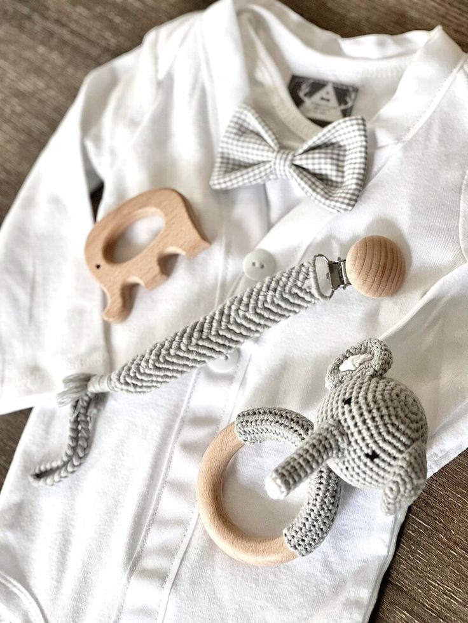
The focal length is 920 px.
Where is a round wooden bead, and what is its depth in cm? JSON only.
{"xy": [375, 266], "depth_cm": 45.3}
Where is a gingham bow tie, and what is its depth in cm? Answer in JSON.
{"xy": [301, 165], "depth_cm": 49.6}
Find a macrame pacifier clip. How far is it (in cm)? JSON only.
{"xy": [222, 337], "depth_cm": 46.5}
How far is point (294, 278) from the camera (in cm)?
46.3
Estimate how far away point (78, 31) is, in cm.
59.2
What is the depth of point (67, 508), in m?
0.493
